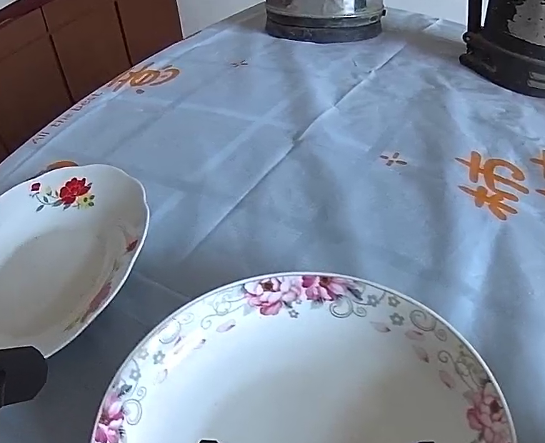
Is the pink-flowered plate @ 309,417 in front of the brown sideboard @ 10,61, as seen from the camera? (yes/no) yes
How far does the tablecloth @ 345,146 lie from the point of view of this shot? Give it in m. 0.351 m
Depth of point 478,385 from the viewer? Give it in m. 0.161 m
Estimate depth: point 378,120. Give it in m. 0.382 m
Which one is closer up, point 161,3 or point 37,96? point 37,96
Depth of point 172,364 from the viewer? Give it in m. 0.194 m
